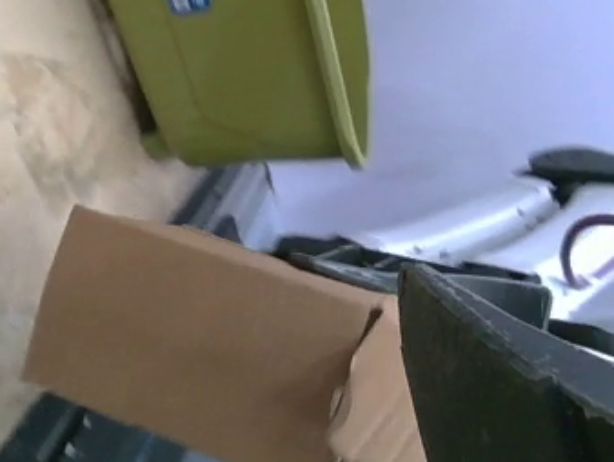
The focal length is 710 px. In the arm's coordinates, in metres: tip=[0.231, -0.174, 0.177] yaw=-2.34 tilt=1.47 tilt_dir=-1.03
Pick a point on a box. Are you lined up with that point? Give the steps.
Box: pixel (184, 333)
Spot straight below the gripper: left of the image
Gap right in the image ≈ 0.067 m
Gap up in the image ≈ 0.003 m
Image right, in the arm's axes = (cos(yaw), sin(yaw)) = (cos(-2.34), sin(-2.34)) = (-0.696, -0.718)
Image up, in the arm's axes = (-sin(yaw), cos(yaw)) = (0.718, -0.696)
Move = gap right × image right + gap up × image up = 0.067 × (-0.696, -0.718) + 0.003 × (0.718, -0.696) = (-0.044, -0.050) m
New position = tip + move = (0.231, -0.174) + (-0.044, -0.050) = (0.187, -0.224) m
Length of the move = √((-0.044)² + (-0.050)²) = 0.067 m
Lined up (within 0.02 m)? 0.067 ≥ 0.02, so no
